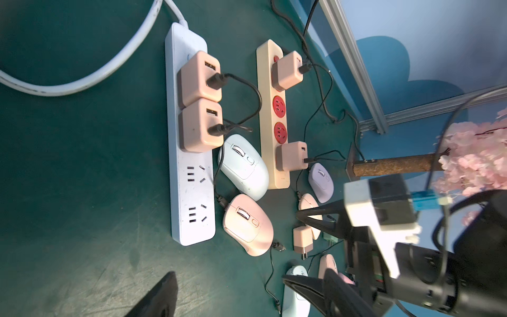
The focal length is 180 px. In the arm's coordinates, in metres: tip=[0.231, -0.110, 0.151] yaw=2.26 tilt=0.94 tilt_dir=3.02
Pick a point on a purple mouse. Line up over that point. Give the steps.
Purple mouse: at (321, 178)
Where the gripper would land: (160, 234)
Gap right in the image: about 0.345 m
Gap up in the image: about 0.074 m
Image right, in the arm's axes = (cos(yaw), sin(yaw)) = (cos(2.26), sin(2.26)) = (-0.636, 0.772)
Image up, in the arm's axes = (-sin(yaw), cos(yaw)) = (-0.772, -0.636)
Move = gap right * image right + gap up * image up = 0.345 * (-0.636, 0.772) + 0.074 * (-0.772, -0.636) = (-0.277, 0.219) m
New position = tip + move = (0.231, -0.110) + (-0.277, 0.219) = (-0.046, 0.109) m
Distance to move = sqrt((-0.277)^2 + 0.219^2) = 0.353 m
Lined up before the move (within 0.02 m)? 0.353 >= 0.02, so no
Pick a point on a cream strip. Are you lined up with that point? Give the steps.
Cream strip: at (264, 123)
Where the gripper would land: (160, 234)
Gap right in the image: about 0.156 m
Gap up in the image: about 0.154 m
Image right, in the arm's axes = (cos(yaw), sin(yaw)) = (cos(2.26), sin(2.26)) = (-0.636, 0.772)
Image up, in the arm's axes = (-sin(yaw), cos(yaw)) = (-0.772, -0.636)
Move = gap right * image right + gap up * image up = 0.156 * (-0.636, 0.772) + 0.154 * (-0.772, -0.636) = (-0.218, 0.022) m
New position = tip + move = (0.231, -0.110) + (-0.218, 0.022) = (0.013, -0.088) m
Distance to move = sqrt((-0.218)^2 + 0.022^2) = 0.219 m
Lined up (within 0.02 m)? 0.219 >= 0.02, so no
